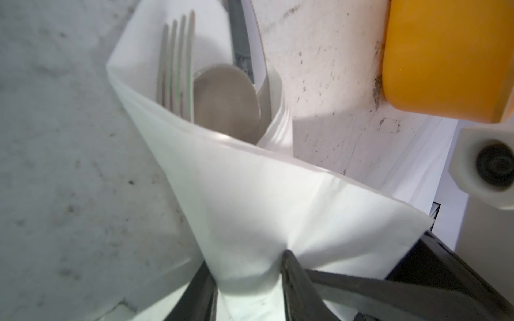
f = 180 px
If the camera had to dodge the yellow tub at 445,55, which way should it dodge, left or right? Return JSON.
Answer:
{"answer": "left"}
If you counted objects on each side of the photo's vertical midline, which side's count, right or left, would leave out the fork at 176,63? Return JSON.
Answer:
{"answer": "right"}
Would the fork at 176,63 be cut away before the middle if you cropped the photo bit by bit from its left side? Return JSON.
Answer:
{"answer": "yes"}
